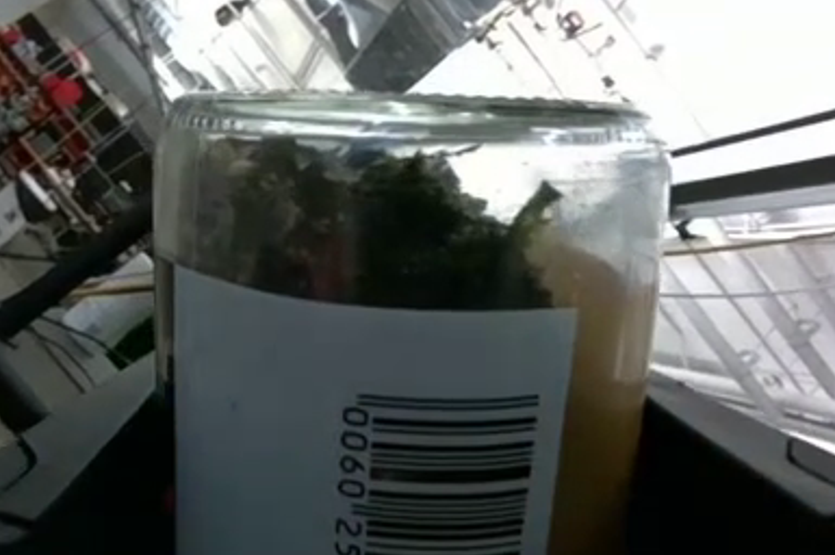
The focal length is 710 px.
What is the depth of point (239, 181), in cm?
6.8
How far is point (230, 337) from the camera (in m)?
0.07
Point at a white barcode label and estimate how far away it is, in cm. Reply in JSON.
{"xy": [371, 417], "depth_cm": 6.7}
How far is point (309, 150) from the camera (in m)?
0.07
